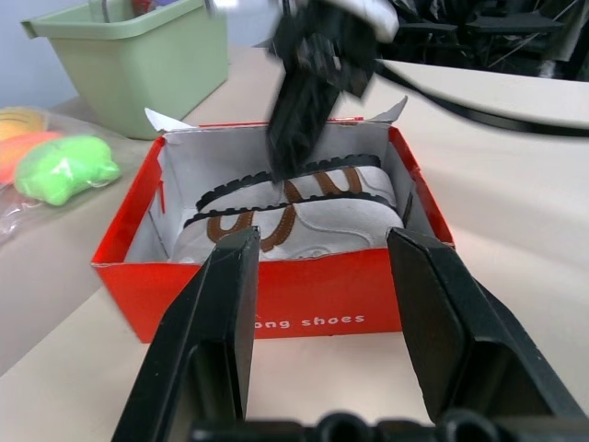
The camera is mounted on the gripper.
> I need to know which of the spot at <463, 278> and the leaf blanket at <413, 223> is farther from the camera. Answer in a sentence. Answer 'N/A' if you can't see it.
N/A
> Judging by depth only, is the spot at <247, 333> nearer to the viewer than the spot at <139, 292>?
Yes
